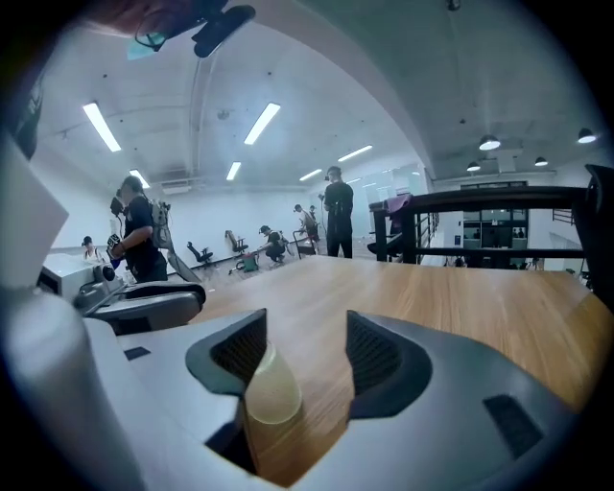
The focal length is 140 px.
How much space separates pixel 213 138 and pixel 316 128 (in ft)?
9.557

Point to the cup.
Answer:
(271,394)

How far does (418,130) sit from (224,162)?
547.5 centimetres

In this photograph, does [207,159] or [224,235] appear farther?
[224,235]

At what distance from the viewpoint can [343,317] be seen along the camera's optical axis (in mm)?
326

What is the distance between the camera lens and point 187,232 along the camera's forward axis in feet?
14.872

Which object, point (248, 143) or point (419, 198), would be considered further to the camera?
point (248, 143)

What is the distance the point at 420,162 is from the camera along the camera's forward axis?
361.1 cm

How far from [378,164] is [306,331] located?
590.6 cm

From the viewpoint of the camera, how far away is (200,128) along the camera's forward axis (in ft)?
7.629

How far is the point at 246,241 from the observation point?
18.930ft

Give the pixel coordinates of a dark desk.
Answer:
(480, 206)

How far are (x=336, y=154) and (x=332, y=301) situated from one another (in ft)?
19.875

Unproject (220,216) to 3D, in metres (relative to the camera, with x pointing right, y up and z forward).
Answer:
(-3.463, 1.085, 5.183)

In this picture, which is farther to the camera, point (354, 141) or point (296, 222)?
point (296, 222)

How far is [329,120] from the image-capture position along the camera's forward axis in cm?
332.7

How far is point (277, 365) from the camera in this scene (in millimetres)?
215

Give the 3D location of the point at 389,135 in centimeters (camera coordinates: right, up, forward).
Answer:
(268.1, 352.3, 369.7)

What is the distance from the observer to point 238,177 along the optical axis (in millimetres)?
5356
